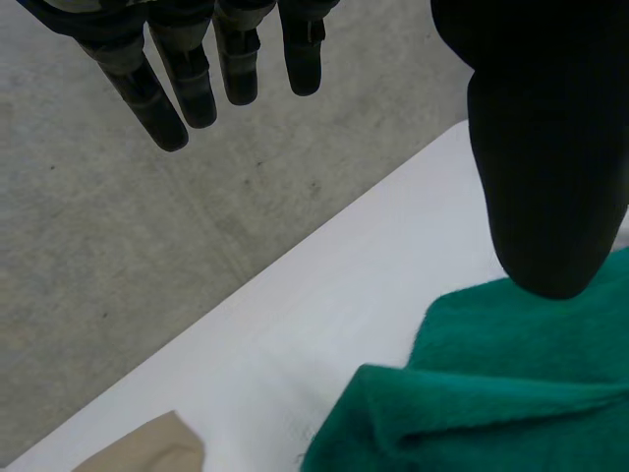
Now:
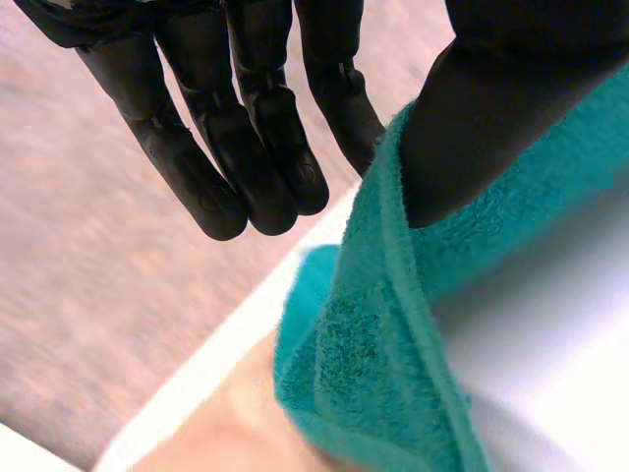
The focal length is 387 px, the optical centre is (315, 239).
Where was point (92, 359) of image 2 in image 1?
out of view
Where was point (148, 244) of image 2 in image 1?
[23, 321]
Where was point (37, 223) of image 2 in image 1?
out of view
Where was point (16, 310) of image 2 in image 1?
out of view
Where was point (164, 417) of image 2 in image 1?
out of view
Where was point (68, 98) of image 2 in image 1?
out of view
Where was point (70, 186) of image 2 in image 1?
out of view
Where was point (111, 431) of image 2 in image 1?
out of view
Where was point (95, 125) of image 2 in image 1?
out of view
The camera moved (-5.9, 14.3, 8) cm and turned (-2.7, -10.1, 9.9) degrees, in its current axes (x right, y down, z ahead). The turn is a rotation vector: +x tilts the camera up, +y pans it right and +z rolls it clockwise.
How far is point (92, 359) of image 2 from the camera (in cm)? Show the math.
In image 1: out of view, so can't triangulate
Estimated depth ≈ 51.5 cm
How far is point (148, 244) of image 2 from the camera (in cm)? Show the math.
In image 1: (23, 321)
Lens distortion: small
With the camera's turn undone = (23, 321) rotated by (2.7, 10.1, -9.9) degrees = (135, 333)
Parallax in y = 333 - 244 = 89 px
Pixels from centre = 333 - 239 = 94 px
Depth = (focal length × move down - pixels from centre × move ahead) / parallax = (387 × 14.3 - 94 × 8) / 89 = (5534.1 - 752) / 89 = 4782.1 / 89 = 53.7 cm
